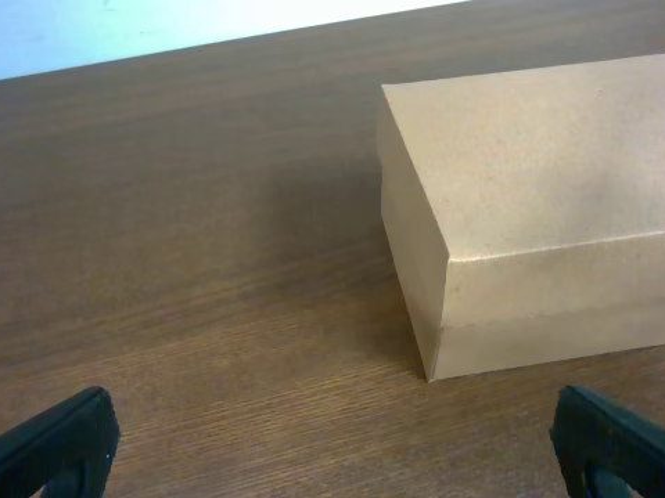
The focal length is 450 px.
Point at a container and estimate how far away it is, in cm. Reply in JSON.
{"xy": [575, 209], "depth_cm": 17.4}
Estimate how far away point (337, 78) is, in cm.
47.0
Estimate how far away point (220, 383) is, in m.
0.244
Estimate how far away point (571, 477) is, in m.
0.089
